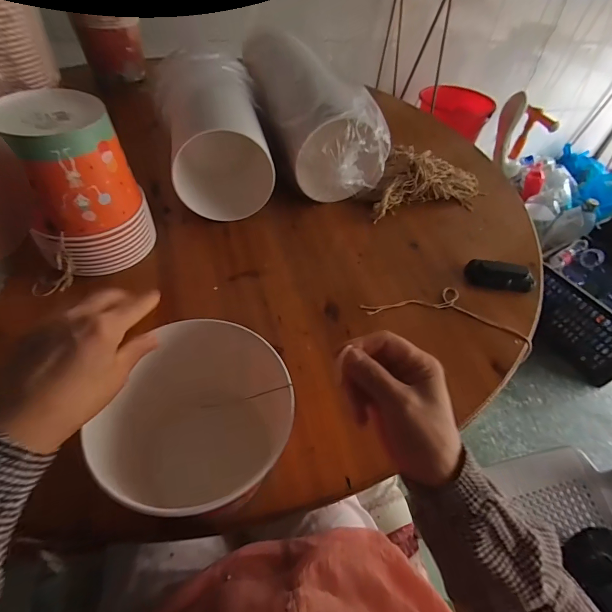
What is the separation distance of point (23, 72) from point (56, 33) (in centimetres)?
62.3

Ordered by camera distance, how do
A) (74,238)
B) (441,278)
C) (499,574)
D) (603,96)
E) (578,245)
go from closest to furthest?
(499,574)
(74,238)
(441,278)
(578,245)
(603,96)

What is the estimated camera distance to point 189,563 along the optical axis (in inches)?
18.88

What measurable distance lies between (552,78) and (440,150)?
60.58 inches

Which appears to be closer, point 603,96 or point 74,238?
point 74,238

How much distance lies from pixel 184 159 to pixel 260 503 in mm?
491

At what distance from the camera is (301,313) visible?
528mm

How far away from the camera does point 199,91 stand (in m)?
0.627

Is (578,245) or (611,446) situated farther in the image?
(578,245)

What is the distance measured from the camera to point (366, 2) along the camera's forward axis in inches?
49.76

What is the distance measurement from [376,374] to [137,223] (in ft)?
1.519

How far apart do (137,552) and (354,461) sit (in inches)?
13.52

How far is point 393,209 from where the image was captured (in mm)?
713

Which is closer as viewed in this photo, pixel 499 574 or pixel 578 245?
pixel 499 574

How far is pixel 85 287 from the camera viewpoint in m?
0.540

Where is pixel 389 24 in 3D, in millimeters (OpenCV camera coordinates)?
(316, -1062, 1340)

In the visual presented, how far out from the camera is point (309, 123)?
0.602m

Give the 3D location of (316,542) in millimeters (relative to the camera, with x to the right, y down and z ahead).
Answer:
(14, 323, 485)

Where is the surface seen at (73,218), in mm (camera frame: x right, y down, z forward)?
(-308, -115, 469)

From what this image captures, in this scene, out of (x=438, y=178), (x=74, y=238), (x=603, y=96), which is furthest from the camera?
(x=603, y=96)

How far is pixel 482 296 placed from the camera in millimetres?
578

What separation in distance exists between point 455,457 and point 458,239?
1.718 ft

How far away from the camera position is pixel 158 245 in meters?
0.589
